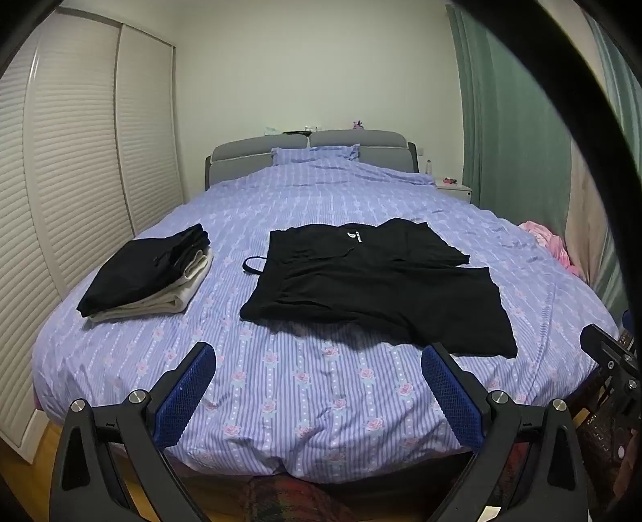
Q: distance from camera to the blue striped floral cover seen at x=306, y=396? Answer in a sentence.
A: The blue striped floral cover seen at x=306, y=396 appears at a camera distance of 11.6 inches.
Q: Along the viewing direction, how far away is the surface at x=329, y=217? Answer in a sentence.
A: The distance from the camera to the surface at x=329, y=217 is 35.0 inches.
Q: The surface at x=242, y=116 is how far from the camera? Answer in a sentence.
A: The surface at x=242, y=116 lies at roughly 79.1 inches from the camera.
Q: am i right that the surface at x=322, y=64 is further from camera than the surface at x=321, y=480
A: Yep.
Q: Please determine how far apart the surface at x=322, y=64 and the blue striped floral cover seen at x=306, y=396 are. Answer in a sentence.
A: The real-world distance between the surface at x=322, y=64 and the blue striped floral cover seen at x=306, y=396 is approximately 100.9 inches.
Q: From this vantage point, how far off is the surface at x=352, y=205? Answer in a sentence.
A: From the lens, the surface at x=352, y=205 is about 39.1 inches away.
